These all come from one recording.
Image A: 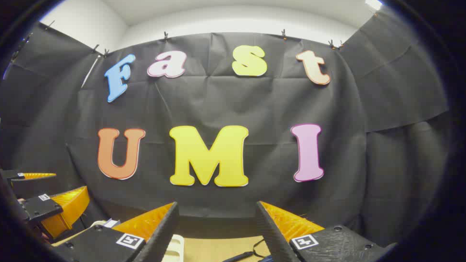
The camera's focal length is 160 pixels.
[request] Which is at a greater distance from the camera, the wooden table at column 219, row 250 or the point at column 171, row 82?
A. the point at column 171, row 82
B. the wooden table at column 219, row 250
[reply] A. the point at column 171, row 82
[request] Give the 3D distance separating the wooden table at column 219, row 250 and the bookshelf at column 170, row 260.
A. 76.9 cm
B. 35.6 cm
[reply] B. 35.6 cm
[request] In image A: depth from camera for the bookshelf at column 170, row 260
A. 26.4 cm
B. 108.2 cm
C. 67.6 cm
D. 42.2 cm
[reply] A. 26.4 cm
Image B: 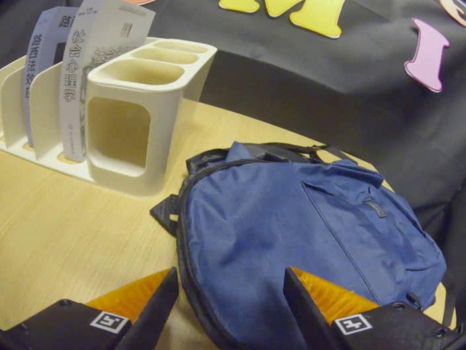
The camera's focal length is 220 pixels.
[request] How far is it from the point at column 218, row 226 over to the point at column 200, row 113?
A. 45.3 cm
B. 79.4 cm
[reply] A. 45.3 cm
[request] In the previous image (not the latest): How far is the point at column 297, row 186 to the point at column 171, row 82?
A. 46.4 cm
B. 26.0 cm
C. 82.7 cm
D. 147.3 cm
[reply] C. 82.7 cm
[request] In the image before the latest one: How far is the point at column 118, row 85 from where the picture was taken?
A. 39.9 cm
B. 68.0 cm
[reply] B. 68.0 cm
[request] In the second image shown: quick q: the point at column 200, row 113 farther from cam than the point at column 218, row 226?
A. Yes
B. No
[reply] A. Yes
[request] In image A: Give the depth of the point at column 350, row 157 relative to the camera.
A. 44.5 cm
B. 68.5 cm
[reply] B. 68.5 cm
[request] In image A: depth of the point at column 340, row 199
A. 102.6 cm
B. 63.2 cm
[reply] B. 63.2 cm
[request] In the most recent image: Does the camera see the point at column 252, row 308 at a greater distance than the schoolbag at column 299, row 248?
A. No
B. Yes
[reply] A. No
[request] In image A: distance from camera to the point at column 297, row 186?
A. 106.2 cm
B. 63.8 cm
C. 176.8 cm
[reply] B. 63.8 cm
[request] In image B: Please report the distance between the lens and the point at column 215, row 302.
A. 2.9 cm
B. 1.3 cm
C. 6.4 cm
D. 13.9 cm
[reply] D. 13.9 cm
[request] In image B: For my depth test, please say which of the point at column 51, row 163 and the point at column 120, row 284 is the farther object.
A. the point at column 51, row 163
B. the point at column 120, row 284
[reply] A. the point at column 51, row 163
